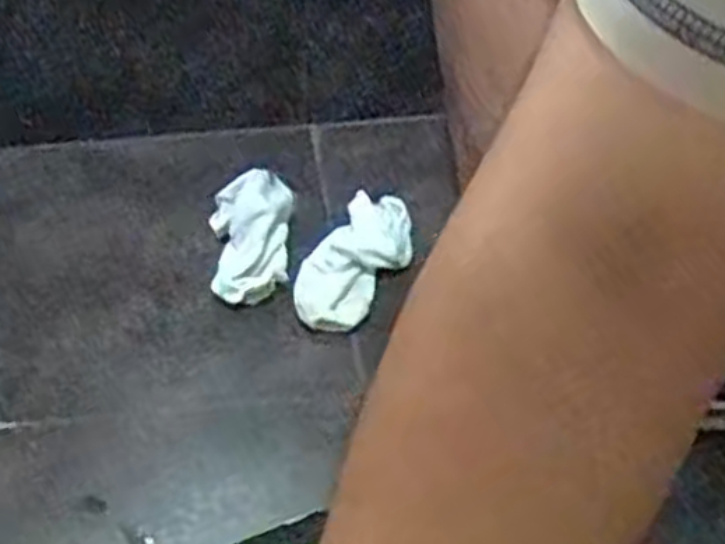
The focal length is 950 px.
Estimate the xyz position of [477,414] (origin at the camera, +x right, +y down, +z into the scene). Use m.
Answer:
(0.032, 0.040, 0.275)

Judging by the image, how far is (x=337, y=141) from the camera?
89.2 centimetres

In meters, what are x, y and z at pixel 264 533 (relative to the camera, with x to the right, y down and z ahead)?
(-0.061, 0.161, 0.591)

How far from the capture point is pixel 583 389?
0.28 m

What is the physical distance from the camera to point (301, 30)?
0.80 m

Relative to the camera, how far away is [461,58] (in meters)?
0.38

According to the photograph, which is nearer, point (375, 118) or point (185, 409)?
point (185, 409)

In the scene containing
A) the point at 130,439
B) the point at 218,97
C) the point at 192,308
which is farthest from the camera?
the point at 218,97

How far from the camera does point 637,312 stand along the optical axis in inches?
10.93

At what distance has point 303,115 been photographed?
0.90 m

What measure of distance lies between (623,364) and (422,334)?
0.184 feet

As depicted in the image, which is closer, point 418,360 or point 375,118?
point 418,360

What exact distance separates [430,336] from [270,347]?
1.492 feet

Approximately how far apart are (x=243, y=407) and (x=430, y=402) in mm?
423

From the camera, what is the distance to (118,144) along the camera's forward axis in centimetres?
84.6

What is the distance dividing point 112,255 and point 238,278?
0.392 feet

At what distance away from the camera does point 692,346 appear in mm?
283

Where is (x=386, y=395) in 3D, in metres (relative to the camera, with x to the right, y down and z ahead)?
(0.007, 0.037, 0.292)

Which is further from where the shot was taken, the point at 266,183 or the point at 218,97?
the point at 218,97

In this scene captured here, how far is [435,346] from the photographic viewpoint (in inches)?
10.85

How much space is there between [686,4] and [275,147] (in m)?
0.67

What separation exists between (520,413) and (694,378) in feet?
0.17

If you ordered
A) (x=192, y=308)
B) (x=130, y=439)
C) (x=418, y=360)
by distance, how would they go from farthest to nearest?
(x=192, y=308) > (x=130, y=439) > (x=418, y=360)
